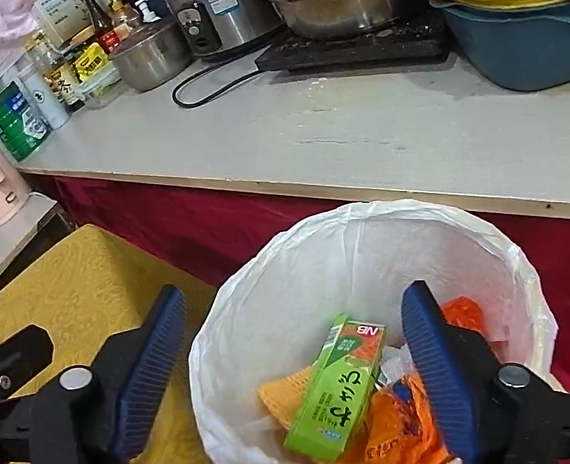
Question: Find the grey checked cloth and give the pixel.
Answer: I can't spot any grey checked cloth.

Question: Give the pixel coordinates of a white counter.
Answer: <430, 142>

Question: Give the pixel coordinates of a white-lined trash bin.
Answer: <527, 267>

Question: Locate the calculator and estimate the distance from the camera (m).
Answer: I don't see any calculator in this image.

